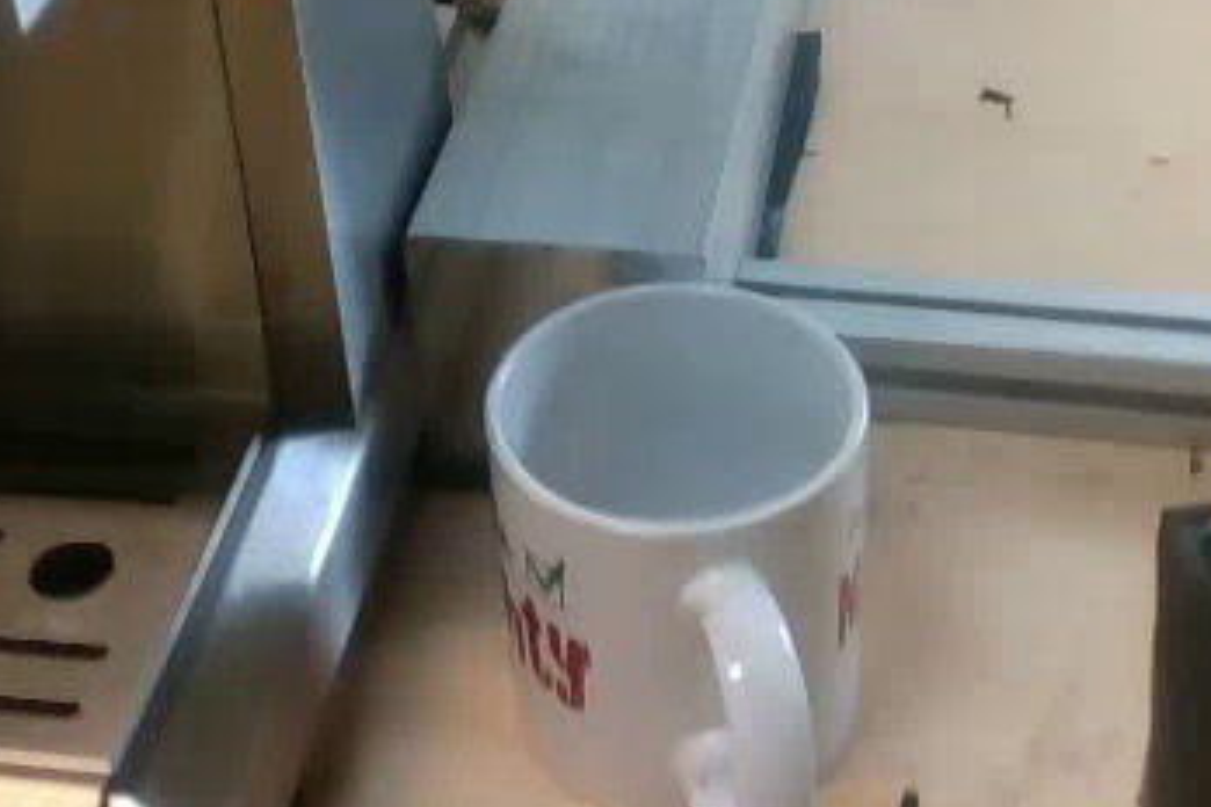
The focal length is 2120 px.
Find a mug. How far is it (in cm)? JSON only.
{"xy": [676, 429], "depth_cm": 49.7}
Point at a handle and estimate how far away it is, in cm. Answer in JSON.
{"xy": [746, 770], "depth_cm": 40.8}
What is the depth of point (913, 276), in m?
0.60
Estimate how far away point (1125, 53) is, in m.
0.74
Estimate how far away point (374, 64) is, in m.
0.52
